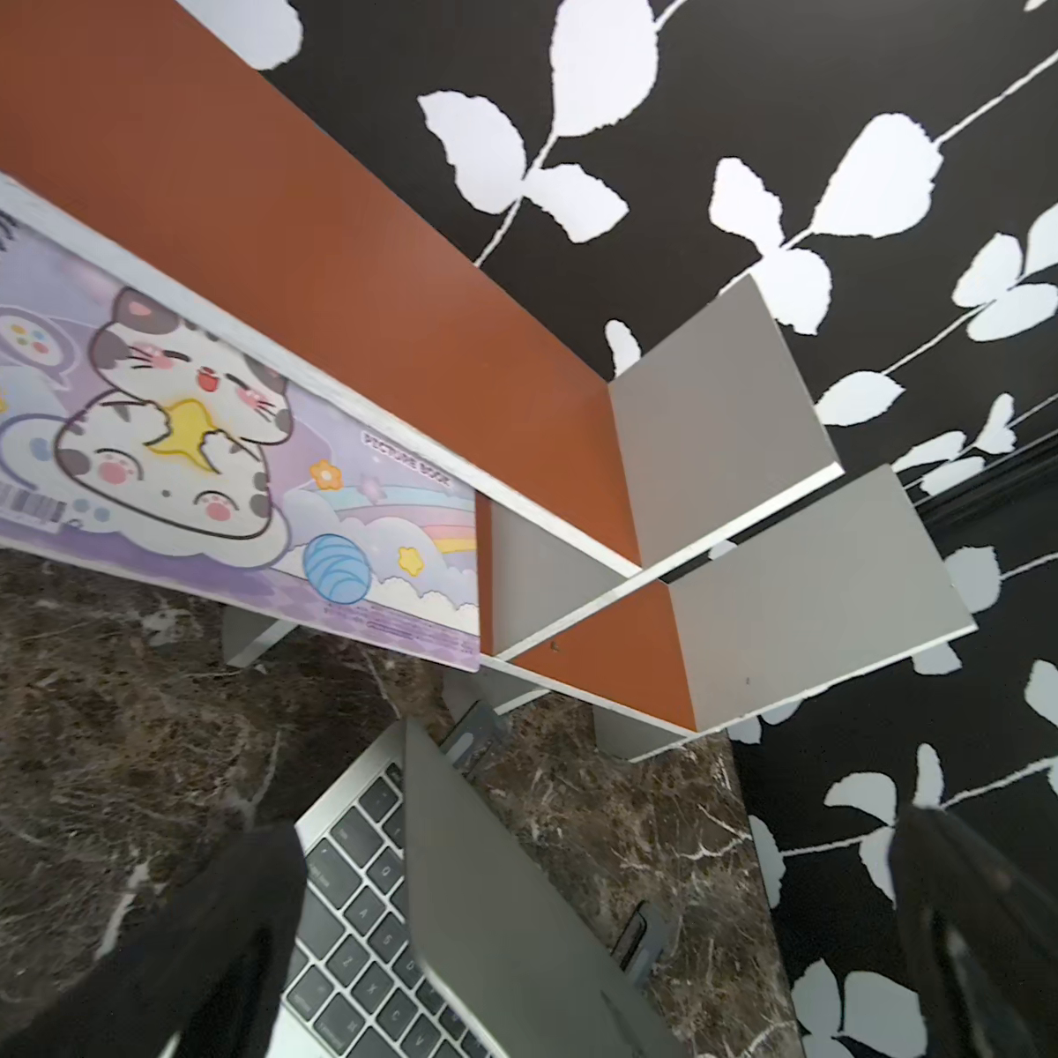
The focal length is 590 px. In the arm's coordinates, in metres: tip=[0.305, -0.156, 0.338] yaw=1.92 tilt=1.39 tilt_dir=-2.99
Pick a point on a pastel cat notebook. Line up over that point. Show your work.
Pastel cat notebook: at (58, 424)
Where the gripper would land: below the image
Error right in the image ≈ -0.120 m
Error up in the image ≈ 0.173 m
Image right, in the arm's axes = (cos(yaw), sin(yaw)) = (cos(1.92), sin(1.92)) = (-0.342, 0.940)
Image up, in the arm's axes = (-sin(yaw), cos(yaw)) = (-0.940, -0.342)
Move = error right * image right + error up * image up = -0.120 * (-0.342, 0.940) + 0.173 * (-0.940, -0.342) = (-0.122, -0.172) m
New position = tip + move = (0.305, -0.156) + (-0.122, -0.172) = (0.183, -0.328) m
Distance to move = sqrt((-0.122)^2 + (-0.172)^2) = 0.211 m
Already lined up (within 0.02 m)? 0.211 >= 0.02, so no
